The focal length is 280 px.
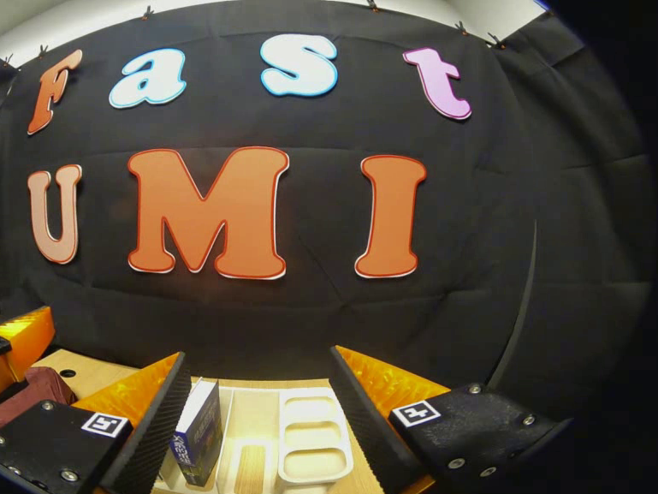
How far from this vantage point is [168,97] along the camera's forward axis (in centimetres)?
46.8

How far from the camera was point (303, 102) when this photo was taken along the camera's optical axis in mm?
532

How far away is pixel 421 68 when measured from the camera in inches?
23.01

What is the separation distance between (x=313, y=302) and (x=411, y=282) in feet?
0.82

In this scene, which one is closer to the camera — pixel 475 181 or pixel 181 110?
pixel 181 110

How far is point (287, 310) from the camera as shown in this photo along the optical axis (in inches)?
23.91

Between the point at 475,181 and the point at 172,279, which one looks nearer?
the point at 172,279

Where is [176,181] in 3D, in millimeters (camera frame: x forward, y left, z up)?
(488, 309, 155)

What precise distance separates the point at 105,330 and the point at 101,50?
95.8 centimetres

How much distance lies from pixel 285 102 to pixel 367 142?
208 millimetres

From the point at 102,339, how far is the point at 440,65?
1332mm

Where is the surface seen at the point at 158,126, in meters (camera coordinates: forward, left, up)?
(0.472, 0.364, 0.313)

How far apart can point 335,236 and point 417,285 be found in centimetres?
26.8

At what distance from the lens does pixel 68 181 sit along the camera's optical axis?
0.42 metres

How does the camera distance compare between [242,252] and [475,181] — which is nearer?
[242,252]

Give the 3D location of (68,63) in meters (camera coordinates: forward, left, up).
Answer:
(0.351, 0.733, 0.662)

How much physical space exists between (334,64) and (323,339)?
0.77 m

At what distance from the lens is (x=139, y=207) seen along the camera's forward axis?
47.9 centimetres

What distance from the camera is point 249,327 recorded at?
0.60 m

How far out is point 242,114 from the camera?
508mm

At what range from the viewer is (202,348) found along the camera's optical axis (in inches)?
23.70
